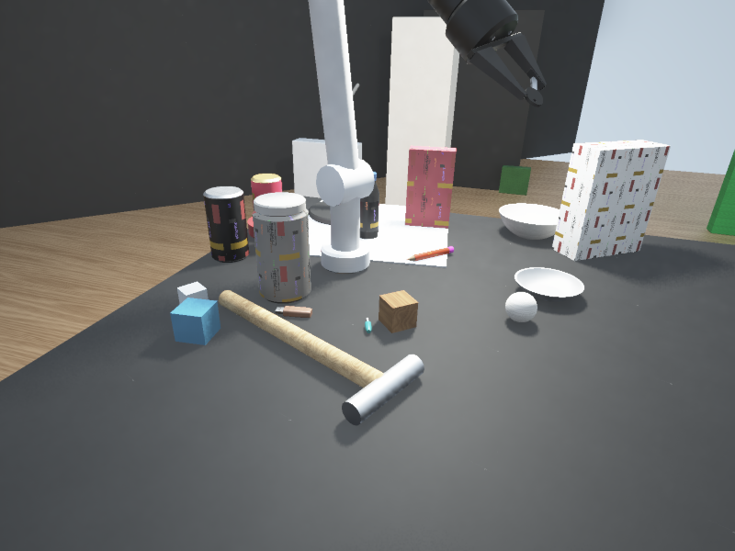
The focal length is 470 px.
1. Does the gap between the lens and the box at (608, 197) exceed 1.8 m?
no
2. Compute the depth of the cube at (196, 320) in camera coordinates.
around 0.581 m
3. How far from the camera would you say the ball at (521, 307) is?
around 0.638 m
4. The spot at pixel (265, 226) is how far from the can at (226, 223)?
around 0.181 m
